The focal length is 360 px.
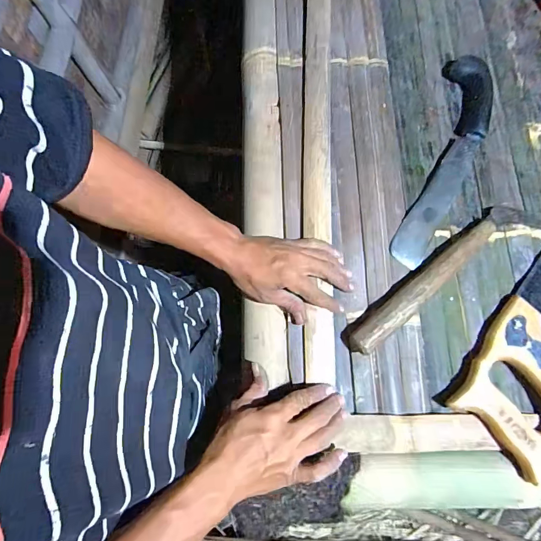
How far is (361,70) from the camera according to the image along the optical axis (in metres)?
0.581

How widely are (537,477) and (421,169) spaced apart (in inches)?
16.16

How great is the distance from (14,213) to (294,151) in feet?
1.272

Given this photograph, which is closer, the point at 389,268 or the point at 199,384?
the point at 199,384

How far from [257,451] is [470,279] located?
357 millimetres

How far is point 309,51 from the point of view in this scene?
571 mm

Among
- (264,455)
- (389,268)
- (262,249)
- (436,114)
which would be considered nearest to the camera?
(264,455)

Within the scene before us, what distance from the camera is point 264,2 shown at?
718mm

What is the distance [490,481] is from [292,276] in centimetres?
33.3

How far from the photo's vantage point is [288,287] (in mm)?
444

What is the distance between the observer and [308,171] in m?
0.520

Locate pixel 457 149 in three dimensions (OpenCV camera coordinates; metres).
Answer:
(0.277, -0.180, 0.535)

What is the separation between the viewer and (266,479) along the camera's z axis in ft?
1.228

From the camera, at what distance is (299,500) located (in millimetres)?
408

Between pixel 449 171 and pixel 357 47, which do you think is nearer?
pixel 449 171

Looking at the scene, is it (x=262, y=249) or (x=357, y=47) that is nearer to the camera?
(x=262, y=249)

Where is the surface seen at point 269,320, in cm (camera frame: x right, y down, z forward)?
(-0.1, 6.7, 48.7)

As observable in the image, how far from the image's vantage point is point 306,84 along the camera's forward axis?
0.565 meters

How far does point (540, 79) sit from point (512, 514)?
1342 mm

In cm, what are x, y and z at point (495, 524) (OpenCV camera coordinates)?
(72.6, 81.6, 118.4)

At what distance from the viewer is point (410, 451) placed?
0.436m

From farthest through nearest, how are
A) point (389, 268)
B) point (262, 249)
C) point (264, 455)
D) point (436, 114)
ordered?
point (436, 114) → point (389, 268) → point (262, 249) → point (264, 455)

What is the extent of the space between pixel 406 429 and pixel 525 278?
262mm
